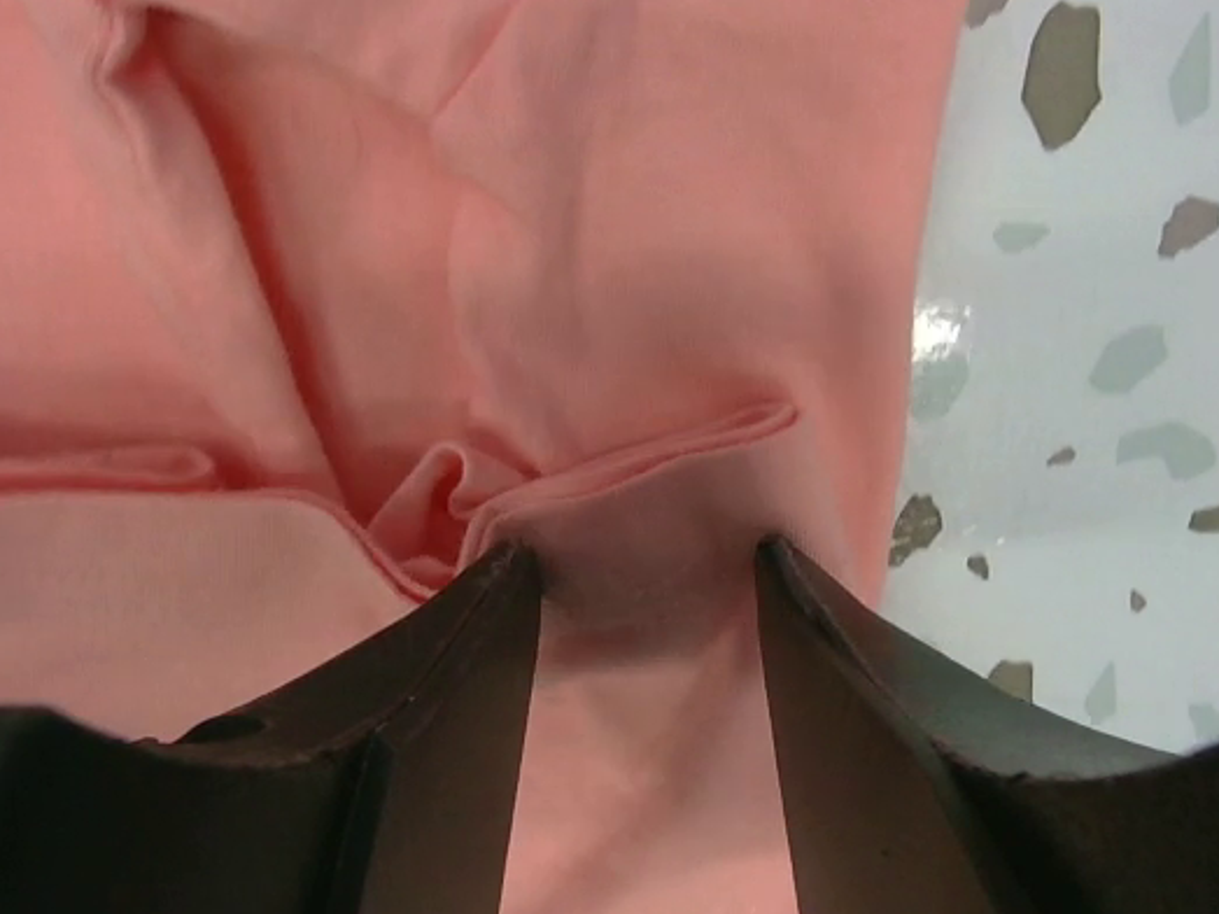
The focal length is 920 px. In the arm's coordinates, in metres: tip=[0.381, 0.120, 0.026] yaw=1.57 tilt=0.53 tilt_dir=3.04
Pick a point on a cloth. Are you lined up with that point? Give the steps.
Cloth: at (362, 227)
Spot straight below the gripper: (644, 560)
Offset right in the image ~ -0.041 m
Offset up in the image ~ 0.053 m
Image right, in the arm's axes = (cos(yaw), sin(yaw)) = (cos(1.57), sin(1.57)) = (0.001, 1.000)
Image up, in the arm's axes = (-sin(yaw), cos(yaw)) = (-1.000, 0.001)
Move = offset right * image right + offset up * image up = -0.041 * (0.001, 1.000) + 0.053 * (-1.000, 0.001) = (-0.053, -0.041) m
Target = tip + move = (0.381, 0.120) + (-0.053, -0.041) = (0.328, 0.079) m
Distance to move = sqrt((-0.053)**2 + (-0.041)**2) = 0.067 m
Lined up (within 0.02 m)? 0.067 >= 0.02, so no
